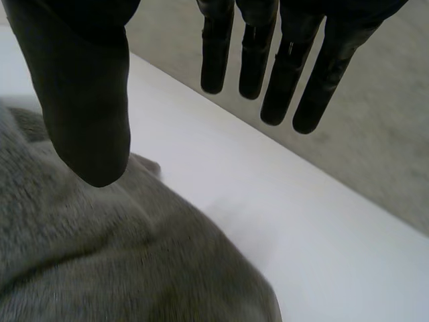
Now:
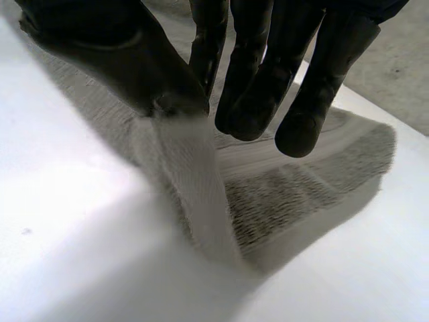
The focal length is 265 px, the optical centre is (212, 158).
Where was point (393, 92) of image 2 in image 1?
[324, 153]
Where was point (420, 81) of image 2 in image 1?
[343, 145]
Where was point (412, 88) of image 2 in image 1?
[338, 151]
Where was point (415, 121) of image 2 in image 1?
[343, 177]
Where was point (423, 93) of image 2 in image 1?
[346, 155]
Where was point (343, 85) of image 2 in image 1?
[283, 146]
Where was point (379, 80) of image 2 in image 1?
[312, 143]
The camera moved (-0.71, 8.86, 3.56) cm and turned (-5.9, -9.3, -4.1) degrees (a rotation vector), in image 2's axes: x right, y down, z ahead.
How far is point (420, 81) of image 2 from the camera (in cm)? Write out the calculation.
In image 1: (343, 145)
Lens distortion: small
With the camera's turn undone = (343, 145) rotated by (5.9, 9.3, 4.1) degrees = (405, 127)
Parallax in y = 127 - 81 = 46 px
Pixels from centre = 127 - 158 = -31 px
Depth = (focal length · move down - pixels from centre · move ahead) / parallax = (265 · 8.86 - (-31) · 3.56) / 46 = (2347.9 - (-110.36)) / 46 = 2458.26 / 46 = 53.4 cm
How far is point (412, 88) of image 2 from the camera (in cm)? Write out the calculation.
In image 1: (338, 151)
Lens distortion: small
With the camera's turn undone = (338, 151) rotated by (5.9, 9.3, 4.1) degrees = (398, 133)
Parallax in y = 133 - 88 = 45 px
Pixels from centre = 133 - 158 = -25 px
Depth = (focal length · move down - pixels from centre · move ahead) / parallax = (265 · 8.86 - (-25) · 3.56) / 45 = (2347.9 - (-89)) / 45 = 2436.9 / 45 = 54.2 cm
